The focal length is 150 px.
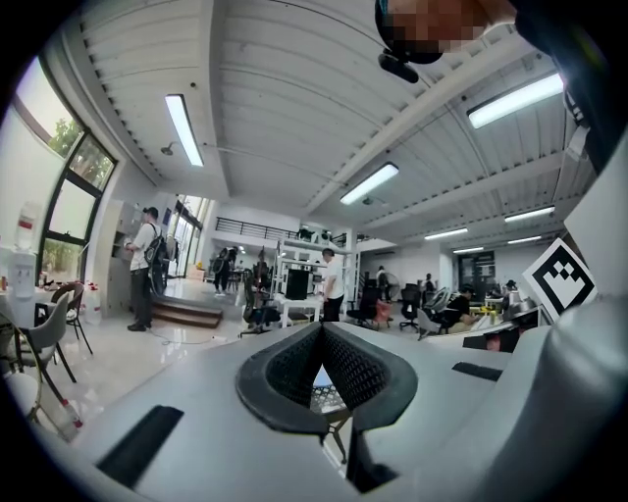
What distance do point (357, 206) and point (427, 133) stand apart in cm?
213.0

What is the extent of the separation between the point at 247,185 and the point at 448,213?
182.94 inches

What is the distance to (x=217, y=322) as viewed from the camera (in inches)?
88.16

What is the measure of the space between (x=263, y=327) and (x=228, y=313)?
106.5cm

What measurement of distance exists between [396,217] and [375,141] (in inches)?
88.07

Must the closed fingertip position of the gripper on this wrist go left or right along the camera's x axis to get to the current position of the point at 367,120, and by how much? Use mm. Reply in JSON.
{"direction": "right", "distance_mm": 530}

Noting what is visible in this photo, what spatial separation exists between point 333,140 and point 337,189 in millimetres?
1127

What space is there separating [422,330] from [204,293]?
4.854 metres

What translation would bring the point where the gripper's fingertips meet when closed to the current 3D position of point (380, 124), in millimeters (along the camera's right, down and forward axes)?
(683, -1488, 1200)

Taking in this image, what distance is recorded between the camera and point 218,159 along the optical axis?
1782mm

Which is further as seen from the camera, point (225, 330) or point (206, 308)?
point (206, 308)

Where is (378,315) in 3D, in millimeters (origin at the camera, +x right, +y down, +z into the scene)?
(1286, 1402, 2964)

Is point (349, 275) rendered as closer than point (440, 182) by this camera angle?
No

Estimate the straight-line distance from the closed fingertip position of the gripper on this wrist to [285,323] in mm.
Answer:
2147

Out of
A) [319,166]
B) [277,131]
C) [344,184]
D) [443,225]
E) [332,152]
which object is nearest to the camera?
[277,131]

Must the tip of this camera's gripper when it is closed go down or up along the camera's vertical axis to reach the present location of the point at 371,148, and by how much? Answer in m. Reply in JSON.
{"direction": "up", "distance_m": 1.296}

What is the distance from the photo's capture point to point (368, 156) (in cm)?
163.7

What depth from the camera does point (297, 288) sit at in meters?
2.208

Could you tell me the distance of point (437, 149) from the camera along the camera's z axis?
1.424 metres

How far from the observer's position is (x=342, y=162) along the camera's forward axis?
6.667 feet

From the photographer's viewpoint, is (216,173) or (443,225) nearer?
(216,173)

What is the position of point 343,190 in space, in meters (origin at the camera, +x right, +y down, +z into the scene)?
(0.487, -1.173, 2.764)

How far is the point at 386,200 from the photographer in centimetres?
290.9

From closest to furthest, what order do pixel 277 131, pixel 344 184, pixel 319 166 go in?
pixel 277 131, pixel 319 166, pixel 344 184

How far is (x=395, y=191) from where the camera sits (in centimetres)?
254.6

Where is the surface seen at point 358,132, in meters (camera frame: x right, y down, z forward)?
(0.478, -1.423, 1.488)

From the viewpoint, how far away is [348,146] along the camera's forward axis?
5.669ft
